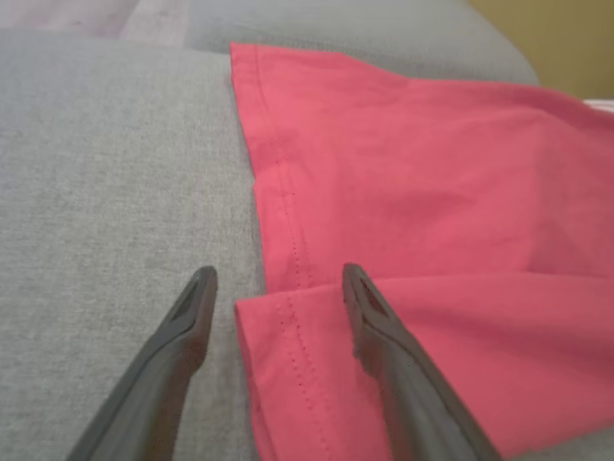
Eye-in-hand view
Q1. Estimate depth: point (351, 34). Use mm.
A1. 436 millimeters.

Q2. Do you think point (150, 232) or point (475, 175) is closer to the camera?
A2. Point (150, 232).

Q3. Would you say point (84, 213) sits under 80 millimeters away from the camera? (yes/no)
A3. No.

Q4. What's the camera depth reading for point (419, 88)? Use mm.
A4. 256 millimeters.

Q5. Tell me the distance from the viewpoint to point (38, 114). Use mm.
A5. 156 millimeters.

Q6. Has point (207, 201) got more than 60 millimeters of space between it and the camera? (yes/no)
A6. Yes.

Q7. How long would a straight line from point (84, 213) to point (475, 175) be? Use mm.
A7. 197 millimeters.

